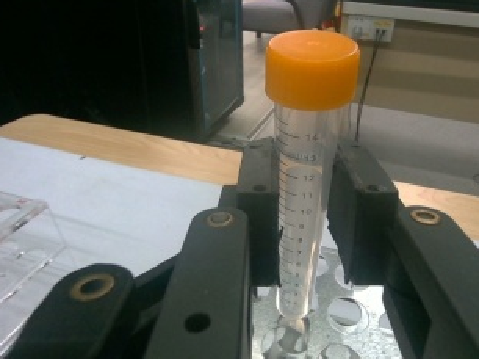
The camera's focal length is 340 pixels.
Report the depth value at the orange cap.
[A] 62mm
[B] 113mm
A
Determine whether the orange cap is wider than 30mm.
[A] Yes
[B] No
B
